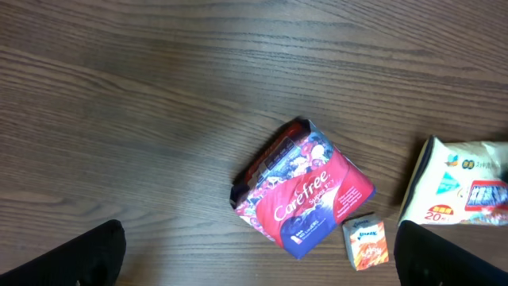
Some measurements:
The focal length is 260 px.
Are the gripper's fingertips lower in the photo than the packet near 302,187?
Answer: Yes.
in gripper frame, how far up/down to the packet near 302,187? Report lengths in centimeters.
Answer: You'd move 8.7cm down.
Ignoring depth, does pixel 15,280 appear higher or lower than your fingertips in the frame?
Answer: In the frame, pixel 15,280 appears lower than the fingertips.
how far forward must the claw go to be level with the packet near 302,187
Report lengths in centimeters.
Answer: Estimated 15.2cm.
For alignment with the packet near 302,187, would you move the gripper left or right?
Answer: Right, no doubt.
